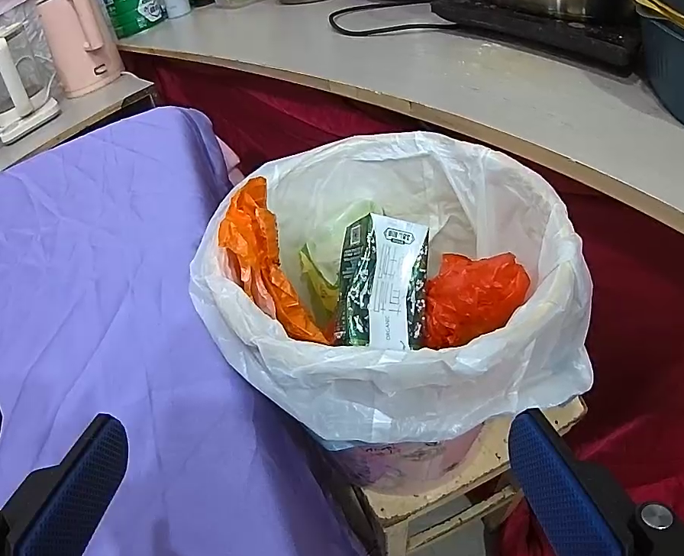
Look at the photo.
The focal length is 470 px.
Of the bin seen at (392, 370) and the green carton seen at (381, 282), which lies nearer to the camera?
The bin.
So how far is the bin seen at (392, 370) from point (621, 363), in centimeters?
41.8 centimeters.
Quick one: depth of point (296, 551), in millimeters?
211 millimeters.
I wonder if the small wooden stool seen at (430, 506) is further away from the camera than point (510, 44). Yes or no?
No.
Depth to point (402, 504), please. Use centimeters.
42.7 centimeters.
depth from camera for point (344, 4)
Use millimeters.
762 millimeters.
